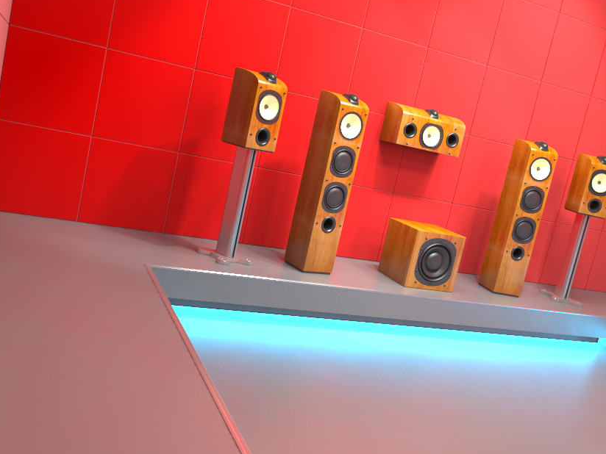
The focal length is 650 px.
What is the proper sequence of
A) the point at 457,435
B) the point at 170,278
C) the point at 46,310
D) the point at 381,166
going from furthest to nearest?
the point at 381,166 > the point at 170,278 > the point at 457,435 > the point at 46,310

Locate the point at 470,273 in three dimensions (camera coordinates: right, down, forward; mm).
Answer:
(1259, 351, 4895)

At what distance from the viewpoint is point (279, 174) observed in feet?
13.6

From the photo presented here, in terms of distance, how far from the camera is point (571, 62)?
4789mm

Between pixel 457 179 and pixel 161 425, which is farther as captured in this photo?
pixel 457 179

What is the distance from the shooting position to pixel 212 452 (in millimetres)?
1623

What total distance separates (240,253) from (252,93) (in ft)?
3.23

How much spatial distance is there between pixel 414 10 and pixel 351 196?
50.7 inches

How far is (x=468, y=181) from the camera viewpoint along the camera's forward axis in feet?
15.4

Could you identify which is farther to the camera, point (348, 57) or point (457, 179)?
point (457, 179)

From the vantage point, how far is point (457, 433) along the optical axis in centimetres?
265

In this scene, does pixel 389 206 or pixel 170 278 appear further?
pixel 389 206

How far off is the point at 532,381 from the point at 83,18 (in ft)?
10.3

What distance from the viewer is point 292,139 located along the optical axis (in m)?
4.13

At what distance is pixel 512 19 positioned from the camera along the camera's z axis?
452cm

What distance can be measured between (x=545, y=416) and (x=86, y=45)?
3.04m

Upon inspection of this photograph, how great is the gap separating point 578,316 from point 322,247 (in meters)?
1.86

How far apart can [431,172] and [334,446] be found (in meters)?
2.65

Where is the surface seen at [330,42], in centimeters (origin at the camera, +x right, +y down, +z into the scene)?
(17, -116, 408)

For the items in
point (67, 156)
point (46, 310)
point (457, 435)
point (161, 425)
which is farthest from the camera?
point (67, 156)

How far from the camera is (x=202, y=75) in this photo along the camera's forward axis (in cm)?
384

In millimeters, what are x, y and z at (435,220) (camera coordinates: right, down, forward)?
(954, -51, 4669)

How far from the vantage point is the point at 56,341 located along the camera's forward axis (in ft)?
6.79
